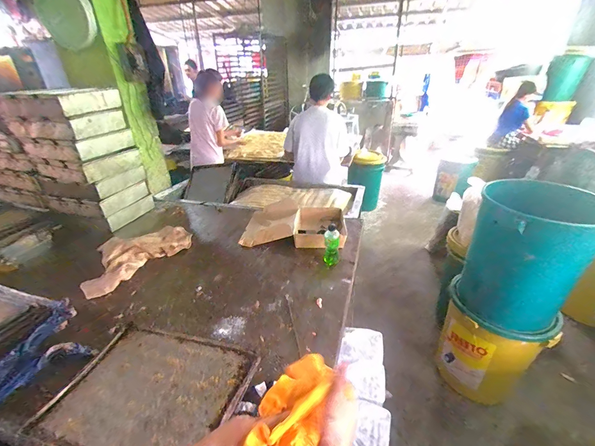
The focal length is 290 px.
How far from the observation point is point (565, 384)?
1.856 meters

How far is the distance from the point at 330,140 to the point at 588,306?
6.436 feet

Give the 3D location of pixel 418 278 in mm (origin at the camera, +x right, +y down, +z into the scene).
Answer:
(996, 462, 2368)

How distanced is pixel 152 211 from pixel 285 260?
3.117ft

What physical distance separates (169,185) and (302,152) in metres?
1.004

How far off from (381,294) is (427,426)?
1.118 metres

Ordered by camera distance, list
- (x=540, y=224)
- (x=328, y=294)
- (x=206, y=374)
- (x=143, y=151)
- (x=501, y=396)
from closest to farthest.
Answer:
(x=206, y=374)
(x=328, y=294)
(x=540, y=224)
(x=501, y=396)
(x=143, y=151)

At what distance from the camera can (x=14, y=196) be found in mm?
1745

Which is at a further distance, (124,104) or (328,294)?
(124,104)

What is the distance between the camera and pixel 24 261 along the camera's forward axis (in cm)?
142.4

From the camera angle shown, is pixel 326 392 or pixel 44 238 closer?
pixel 326 392

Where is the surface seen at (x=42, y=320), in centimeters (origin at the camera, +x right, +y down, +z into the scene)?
(-84.0, 32.1, 95.3)

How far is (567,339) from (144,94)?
10.150 ft

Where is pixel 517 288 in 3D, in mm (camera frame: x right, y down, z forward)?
(945, 282, 1231)

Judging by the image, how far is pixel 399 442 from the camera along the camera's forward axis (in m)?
1.412

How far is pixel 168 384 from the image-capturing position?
0.748m

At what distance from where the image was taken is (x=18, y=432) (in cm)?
66.5

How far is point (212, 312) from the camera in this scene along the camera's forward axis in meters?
0.967

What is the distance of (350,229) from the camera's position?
1.284 metres

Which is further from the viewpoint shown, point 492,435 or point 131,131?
point 131,131

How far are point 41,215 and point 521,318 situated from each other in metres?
2.328

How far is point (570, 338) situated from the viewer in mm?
1916

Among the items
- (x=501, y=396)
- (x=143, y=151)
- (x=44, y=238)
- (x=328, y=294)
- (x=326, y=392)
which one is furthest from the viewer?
(x=143, y=151)
